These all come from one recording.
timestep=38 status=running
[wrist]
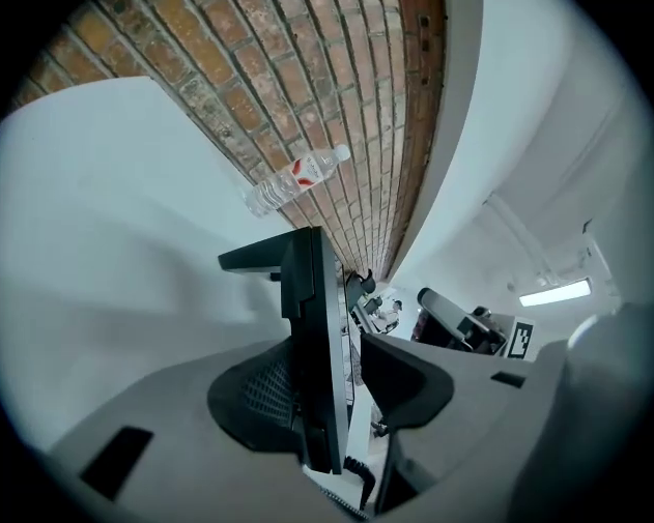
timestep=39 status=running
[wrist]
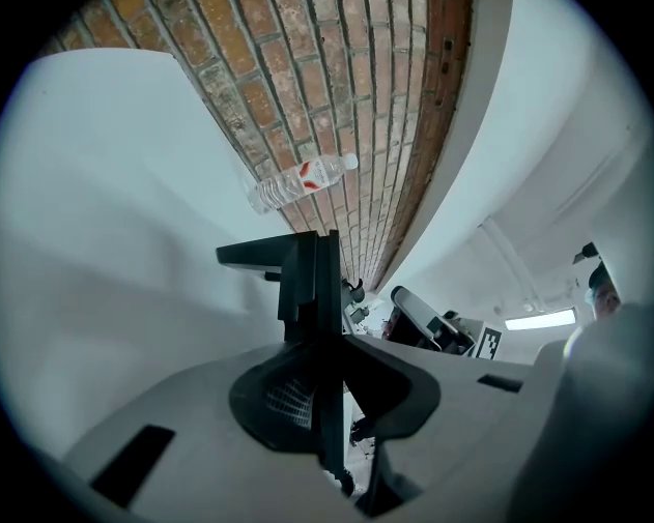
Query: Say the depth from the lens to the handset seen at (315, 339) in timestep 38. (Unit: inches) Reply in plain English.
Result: Seen from the camera, the handset seen at (315, 339) in timestep 38 lies at a depth of 3.7in.
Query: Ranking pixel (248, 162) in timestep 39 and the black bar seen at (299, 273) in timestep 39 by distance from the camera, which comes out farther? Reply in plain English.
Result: Comparing the black bar seen at (299, 273) in timestep 39 and pixel (248, 162) in timestep 39, the more distant object is pixel (248, 162) in timestep 39.
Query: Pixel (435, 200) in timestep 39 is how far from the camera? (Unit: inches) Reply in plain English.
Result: The camera's distance to pixel (435, 200) in timestep 39 comes out to 25.3in.
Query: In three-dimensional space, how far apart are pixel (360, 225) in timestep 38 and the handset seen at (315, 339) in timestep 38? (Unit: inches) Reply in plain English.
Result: The handset seen at (315, 339) in timestep 38 lies at a distance from pixel (360, 225) in timestep 38 of about 32.5in.
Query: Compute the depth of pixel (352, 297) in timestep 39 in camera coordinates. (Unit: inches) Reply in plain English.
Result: Pixel (352, 297) in timestep 39 has a depth from the camera of 59.9in.
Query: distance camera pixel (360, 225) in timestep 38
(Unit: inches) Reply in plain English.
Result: Pixel (360, 225) in timestep 38 has a depth from the camera of 33.7in.
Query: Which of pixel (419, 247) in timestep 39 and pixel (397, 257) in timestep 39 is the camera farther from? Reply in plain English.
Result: As for pixel (419, 247) in timestep 39 and pixel (397, 257) in timestep 39, the farther away is pixel (397, 257) in timestep 39.
